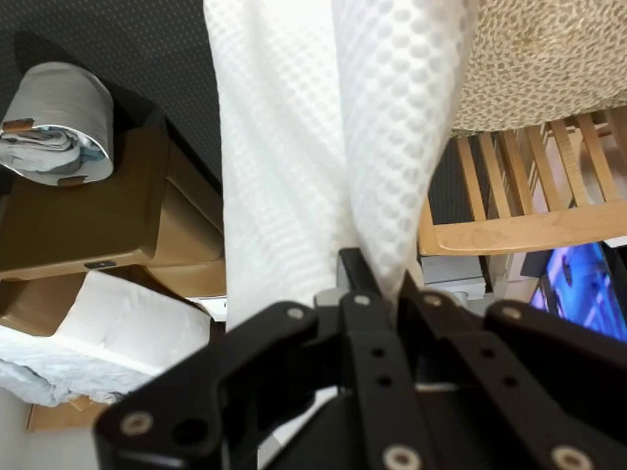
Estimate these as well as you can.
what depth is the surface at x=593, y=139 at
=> 93.1 cm
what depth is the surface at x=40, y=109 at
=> 160.8 cm
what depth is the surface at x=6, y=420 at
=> 363.9 cm
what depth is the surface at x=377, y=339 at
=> 10.4 cm
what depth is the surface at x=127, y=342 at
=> 243.2 cm
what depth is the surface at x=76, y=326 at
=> 211.0 cm
